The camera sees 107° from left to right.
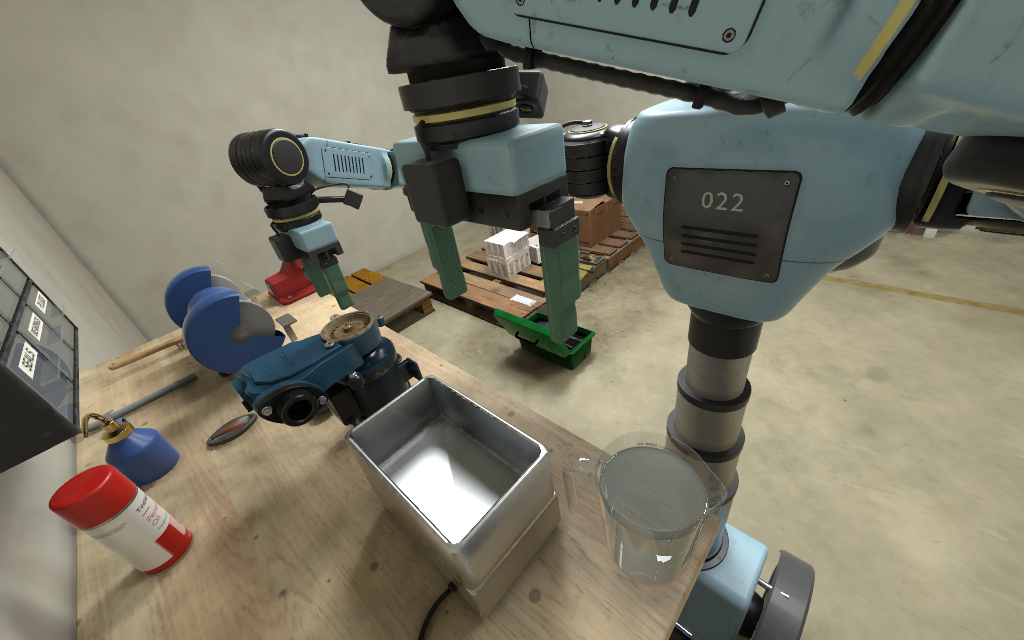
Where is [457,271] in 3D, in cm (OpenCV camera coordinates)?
(-4.8, -4.2, 33.1)

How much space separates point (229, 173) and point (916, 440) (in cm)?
407.2

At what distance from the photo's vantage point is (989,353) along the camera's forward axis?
1.769 m

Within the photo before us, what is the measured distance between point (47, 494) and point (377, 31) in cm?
366.4

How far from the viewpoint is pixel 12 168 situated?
202.7cm

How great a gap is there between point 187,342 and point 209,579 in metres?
0.481

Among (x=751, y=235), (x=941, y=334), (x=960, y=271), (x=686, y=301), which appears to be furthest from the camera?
(x=960, y=271)

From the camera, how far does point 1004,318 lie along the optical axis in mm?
1938

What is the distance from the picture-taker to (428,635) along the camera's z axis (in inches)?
17.33

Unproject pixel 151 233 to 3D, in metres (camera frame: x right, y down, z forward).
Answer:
(-2.367, -0.568, 2.488)

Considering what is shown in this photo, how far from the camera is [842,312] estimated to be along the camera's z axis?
2.165 metres

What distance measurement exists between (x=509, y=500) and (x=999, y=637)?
1.561m

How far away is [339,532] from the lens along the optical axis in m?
0.562

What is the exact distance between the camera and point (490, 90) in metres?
0.197

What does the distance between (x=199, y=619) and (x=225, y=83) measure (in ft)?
10.580

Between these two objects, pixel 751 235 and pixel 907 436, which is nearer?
pixel 751 235

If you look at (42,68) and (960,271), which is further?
(960,271)

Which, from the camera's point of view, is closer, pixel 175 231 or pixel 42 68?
pixel 42 68

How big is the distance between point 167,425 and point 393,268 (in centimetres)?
299.3

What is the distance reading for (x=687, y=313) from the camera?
2.378 m

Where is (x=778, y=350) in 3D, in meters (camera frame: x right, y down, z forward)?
(1.401, 0.160, 1.992)

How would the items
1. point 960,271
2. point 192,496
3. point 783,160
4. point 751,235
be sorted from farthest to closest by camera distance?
point 960,271
point 192,496
point 751,235
point 783,160

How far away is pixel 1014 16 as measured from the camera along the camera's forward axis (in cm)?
10.0
